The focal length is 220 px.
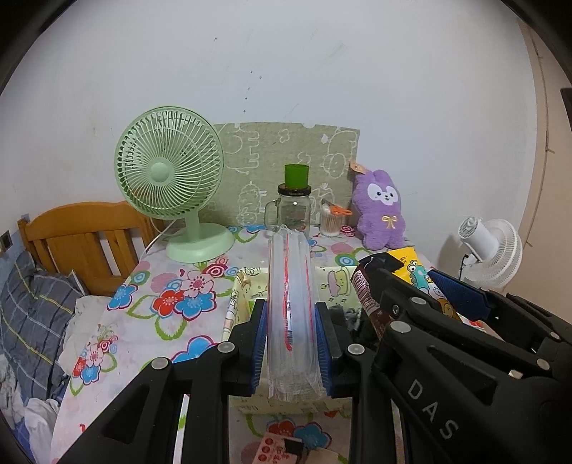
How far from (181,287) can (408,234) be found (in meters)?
0.695

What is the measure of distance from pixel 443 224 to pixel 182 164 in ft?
2.736

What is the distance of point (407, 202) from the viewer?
0.619 meters

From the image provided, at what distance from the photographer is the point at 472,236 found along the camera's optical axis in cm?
51.6

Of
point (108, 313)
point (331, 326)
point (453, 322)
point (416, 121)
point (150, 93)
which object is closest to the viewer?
point (453, 322)

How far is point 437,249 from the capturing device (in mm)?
725

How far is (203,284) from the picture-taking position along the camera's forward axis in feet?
1.260

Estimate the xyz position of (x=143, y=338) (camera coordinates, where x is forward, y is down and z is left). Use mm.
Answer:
(261, 135, 219)

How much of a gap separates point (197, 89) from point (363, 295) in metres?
0.581

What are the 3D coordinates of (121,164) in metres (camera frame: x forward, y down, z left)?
(0.287, -0.153, 0.298)

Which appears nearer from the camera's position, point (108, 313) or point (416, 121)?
point (108, 313)

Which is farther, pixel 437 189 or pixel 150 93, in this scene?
pixel 437 189

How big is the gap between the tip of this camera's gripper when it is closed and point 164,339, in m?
0.247

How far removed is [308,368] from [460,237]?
75.1 cm

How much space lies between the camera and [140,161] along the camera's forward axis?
28.6 centimetres

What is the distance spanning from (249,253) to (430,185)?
60.6cm

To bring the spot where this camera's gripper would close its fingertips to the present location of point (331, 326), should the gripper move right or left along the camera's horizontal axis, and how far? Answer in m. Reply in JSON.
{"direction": "right", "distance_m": 0.019}

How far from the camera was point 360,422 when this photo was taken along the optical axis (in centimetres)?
4.3

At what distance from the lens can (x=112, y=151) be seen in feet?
1.447

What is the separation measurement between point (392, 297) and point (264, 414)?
0.203m

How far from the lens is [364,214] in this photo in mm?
514

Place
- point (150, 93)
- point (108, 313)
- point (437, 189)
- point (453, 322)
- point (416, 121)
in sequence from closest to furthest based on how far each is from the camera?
point (453, 322) < point (108, 313) < point (150, 93) < point (416, 121) < point (437, 189)

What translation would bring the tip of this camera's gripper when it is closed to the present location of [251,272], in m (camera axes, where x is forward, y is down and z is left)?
(0.134, -0.006, 0.044)

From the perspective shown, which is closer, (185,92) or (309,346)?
(309,346)

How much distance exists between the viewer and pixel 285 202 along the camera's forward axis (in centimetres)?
45.1

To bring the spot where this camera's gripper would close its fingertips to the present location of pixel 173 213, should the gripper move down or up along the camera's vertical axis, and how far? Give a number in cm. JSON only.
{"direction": "up", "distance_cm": 10.3}

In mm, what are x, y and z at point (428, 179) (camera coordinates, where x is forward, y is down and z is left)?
(581, -227, -451)
